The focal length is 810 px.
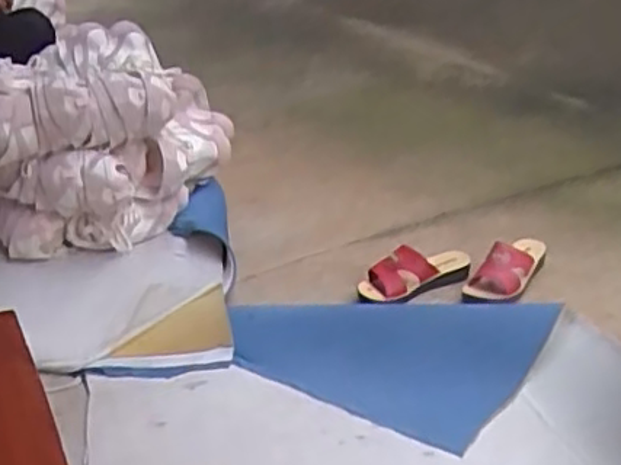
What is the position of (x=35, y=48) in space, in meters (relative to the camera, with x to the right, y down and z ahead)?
(-0.592, -0.396, 1.740)

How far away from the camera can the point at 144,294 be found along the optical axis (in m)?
1.467

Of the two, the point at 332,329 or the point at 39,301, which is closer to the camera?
the point at 332,329

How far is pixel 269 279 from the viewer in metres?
1.572

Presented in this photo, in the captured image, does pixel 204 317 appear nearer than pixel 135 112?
Yes

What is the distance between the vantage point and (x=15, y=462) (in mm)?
811

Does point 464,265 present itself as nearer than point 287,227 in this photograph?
Yes

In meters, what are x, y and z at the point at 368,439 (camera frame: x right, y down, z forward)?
(0.081, 0.290, 1.132)

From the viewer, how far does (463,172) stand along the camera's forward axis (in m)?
1.843

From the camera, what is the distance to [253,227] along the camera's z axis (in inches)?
65.75

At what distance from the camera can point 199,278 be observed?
1.454 meters

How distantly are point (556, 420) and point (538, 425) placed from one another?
2.4 centimetres

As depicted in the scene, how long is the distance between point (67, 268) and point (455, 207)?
2.727 feet

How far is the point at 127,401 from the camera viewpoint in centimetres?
126.2

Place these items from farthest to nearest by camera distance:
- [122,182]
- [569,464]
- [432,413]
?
[122,182] → [432,413] → [569,464]

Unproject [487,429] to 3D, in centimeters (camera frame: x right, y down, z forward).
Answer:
(24.5, 27.2, 111.8)

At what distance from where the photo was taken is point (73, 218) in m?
1.615

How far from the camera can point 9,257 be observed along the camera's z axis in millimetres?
1670

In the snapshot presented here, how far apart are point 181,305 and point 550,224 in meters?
0.756

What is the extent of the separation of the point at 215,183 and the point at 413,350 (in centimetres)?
70.0

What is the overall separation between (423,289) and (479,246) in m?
0.204

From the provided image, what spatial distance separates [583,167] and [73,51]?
3.833 ft

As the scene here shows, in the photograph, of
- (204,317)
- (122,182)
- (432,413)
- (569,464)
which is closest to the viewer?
(569,464)
